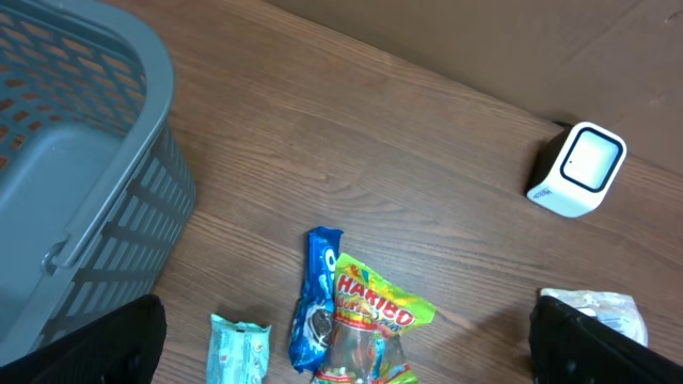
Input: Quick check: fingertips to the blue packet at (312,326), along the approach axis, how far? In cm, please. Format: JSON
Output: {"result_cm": 25.1}
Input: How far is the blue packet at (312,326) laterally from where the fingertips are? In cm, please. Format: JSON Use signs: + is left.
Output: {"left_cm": 4.0}
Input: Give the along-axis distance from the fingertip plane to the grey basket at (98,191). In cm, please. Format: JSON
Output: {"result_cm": 12.9}
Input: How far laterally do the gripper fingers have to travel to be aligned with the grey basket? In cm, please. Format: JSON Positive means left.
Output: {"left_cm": 15.7}
